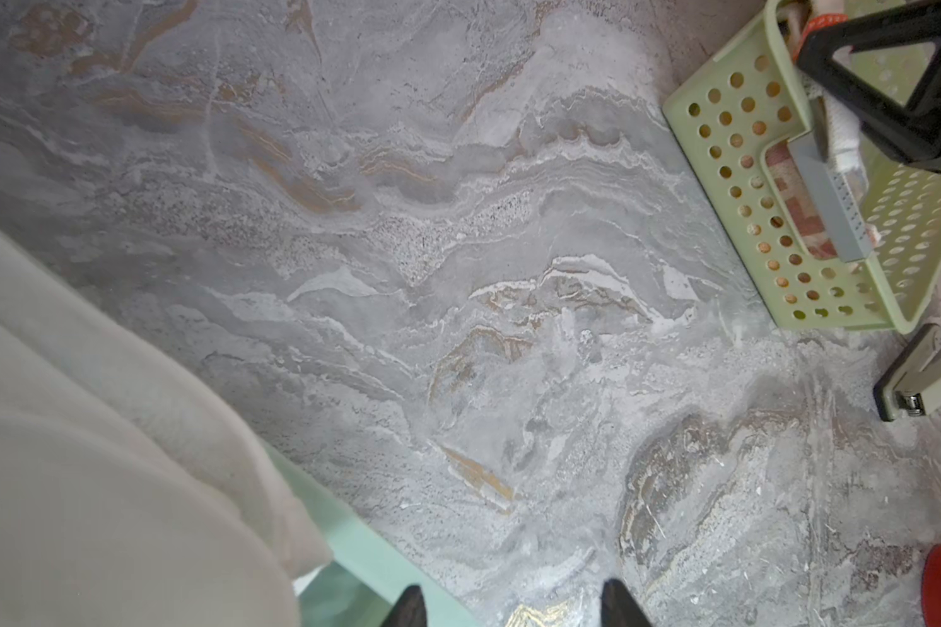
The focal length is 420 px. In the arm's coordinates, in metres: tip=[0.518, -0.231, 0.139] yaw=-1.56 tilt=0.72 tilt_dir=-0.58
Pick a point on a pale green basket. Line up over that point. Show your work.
Pale green basket: pixel (876, 293)
Going straight down, the gripper lands at: (395, 506)
Gap right in the image ≈ 0.273 m
Gap up in the image ≈ 0.109 m
Image right, in the arm's axes = (cos(yaw), sin(yaw)) = (cos(-1.56), sin(-1.56)) = (0.011, -1.000)
Image up, in the arm's axes = (-sin(yaw), cos(yaw)) = (1.000, 0.011)
Move = gap right · image right + gap up · image up = 0.273 · (0.011, -1.000) + 0.109 · (1.000, 0.011) = (0.112, -0.272) m
Goal = tip + move = (0.518, -0.231) + (0.112, -0.272) = (0.630, -0.503) m
Distance to move = √(0.112² + (-0.272)²) = 0.294 m
Lined up before the move (within 0.02 m)? 0.294 ≥ 0.02, so no
